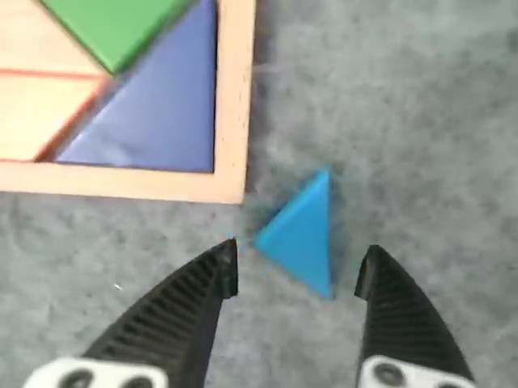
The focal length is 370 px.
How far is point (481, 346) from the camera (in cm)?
14.6
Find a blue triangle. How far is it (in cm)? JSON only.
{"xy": [301, 238], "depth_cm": 12.2}
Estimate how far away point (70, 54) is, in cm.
10.1
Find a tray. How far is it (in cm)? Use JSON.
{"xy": [232, 97], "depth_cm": 10.5}
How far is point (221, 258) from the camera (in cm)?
11.4
